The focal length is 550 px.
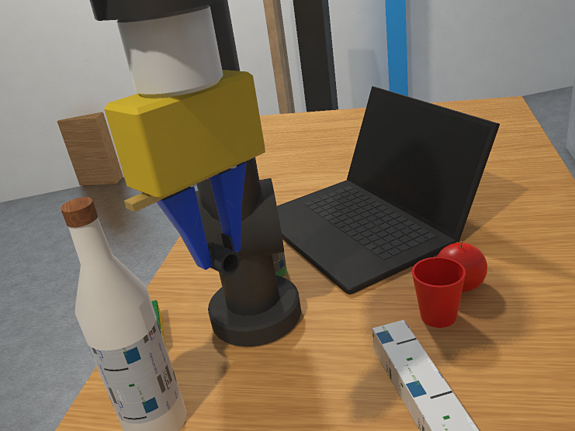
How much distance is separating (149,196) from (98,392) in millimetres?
484

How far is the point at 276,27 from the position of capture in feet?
8.071

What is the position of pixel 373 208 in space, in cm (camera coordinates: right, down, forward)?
(16.3, -1.3, 103.6)

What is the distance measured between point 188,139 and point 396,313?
1.739ft

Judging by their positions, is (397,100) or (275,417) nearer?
(275,417)

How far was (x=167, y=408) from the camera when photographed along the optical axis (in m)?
0.628

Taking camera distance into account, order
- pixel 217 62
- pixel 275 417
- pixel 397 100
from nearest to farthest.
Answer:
pixel 217 62 < pixel 275 417 < pixel 397 100

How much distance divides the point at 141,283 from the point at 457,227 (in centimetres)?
54.2

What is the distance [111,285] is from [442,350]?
1.384 feet

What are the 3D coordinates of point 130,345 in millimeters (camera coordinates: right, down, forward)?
(-162, 135, 571)

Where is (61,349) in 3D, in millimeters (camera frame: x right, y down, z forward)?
(-805, 477, 1965)

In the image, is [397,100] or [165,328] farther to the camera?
[397,100]

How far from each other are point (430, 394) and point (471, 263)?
0.766ft

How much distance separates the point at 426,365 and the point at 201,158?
1.383 feet

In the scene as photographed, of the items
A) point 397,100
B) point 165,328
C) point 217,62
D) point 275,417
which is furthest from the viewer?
point 397,100

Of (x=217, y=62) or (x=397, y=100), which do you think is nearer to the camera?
(x=217, y=62)

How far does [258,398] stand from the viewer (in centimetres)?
68.1

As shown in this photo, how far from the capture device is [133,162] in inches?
13.25

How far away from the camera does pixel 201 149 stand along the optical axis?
346 mm

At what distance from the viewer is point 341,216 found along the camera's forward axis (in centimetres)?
102.7

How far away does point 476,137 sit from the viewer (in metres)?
0.879

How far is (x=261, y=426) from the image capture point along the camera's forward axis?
0.642 metres

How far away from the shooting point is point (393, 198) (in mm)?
1038
